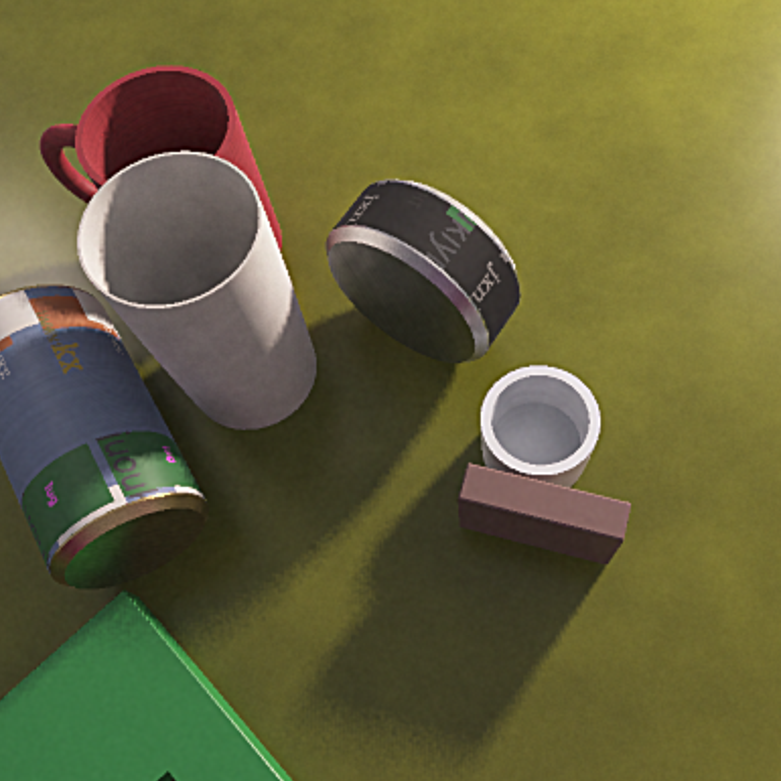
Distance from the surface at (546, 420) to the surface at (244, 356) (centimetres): 13.7
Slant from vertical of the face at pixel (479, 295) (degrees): 34
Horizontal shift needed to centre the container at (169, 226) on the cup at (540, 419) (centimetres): 14.2
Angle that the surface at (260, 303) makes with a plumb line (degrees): 1
